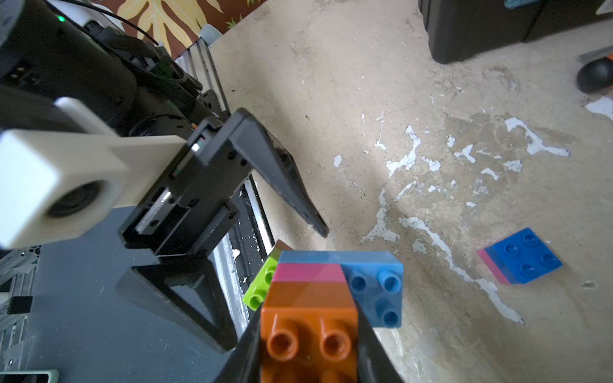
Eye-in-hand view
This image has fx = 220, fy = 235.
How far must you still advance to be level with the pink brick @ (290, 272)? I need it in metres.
0.009

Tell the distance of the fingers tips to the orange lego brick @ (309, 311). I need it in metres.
0.029

